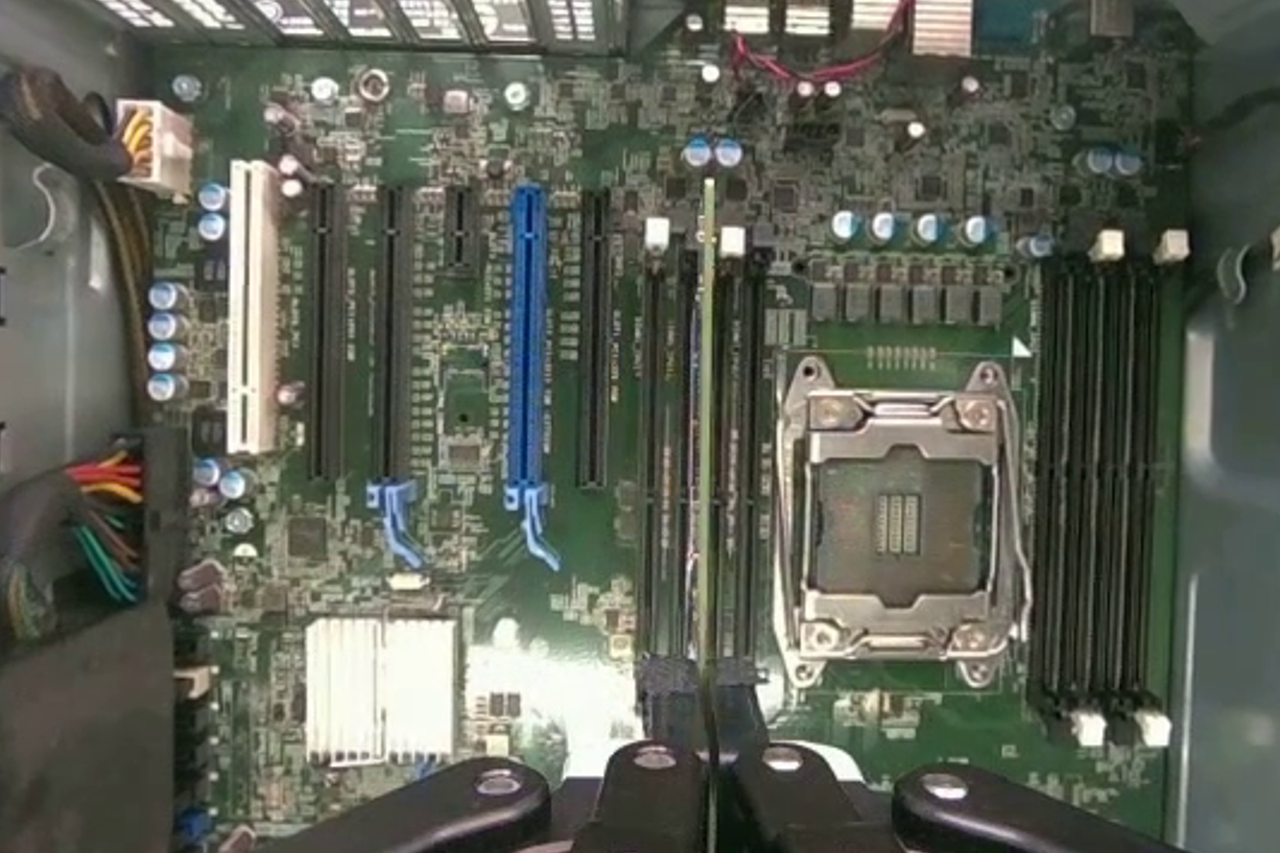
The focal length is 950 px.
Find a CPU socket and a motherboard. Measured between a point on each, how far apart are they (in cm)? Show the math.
CPU socket: pixel (897, 547), depth ≈ 29.5 cm
Motherboard: pixel (578, 370), depth ≈ 29.2 cm
Offset across the image ≈ 11.4 cm
Depth offset = 29.5 - 29.2 = 0.3 cm
Distance = √(offset across the image² + depth offset²) = √(11.4² + 0.3²) = 11.4 cm
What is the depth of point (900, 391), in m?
0.30
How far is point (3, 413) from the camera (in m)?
0.23
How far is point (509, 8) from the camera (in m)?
0.26
